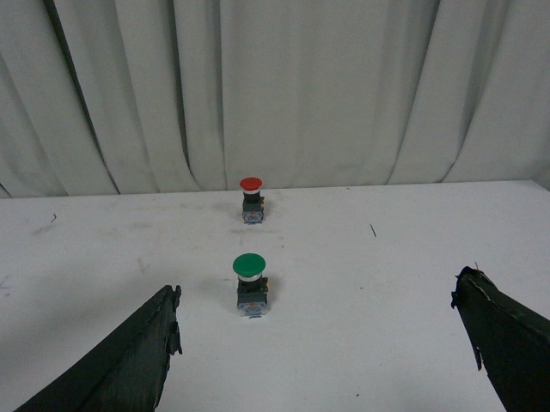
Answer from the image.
Between point 200,130 and point 137,32, the object deeper in the scene is point 200,130.
Relative to the camera, point 499,212 sits at a depth of 0.62 meters.
Seen from the camera, of point 85,306 and point 82,115 the further one is point 82,115.
The camera is separated from point 17,335 by 0.42 meters.
The z-distance from the camera to point 467,119 is 0.63 meters.
